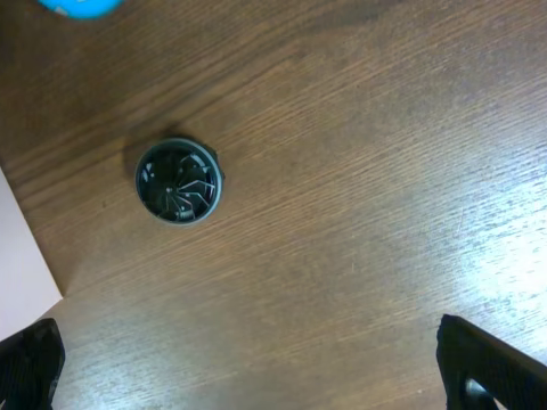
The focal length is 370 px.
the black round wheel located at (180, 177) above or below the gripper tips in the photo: above
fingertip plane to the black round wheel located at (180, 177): 13.1 centimeters
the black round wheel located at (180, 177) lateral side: left
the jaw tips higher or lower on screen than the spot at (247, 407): higher
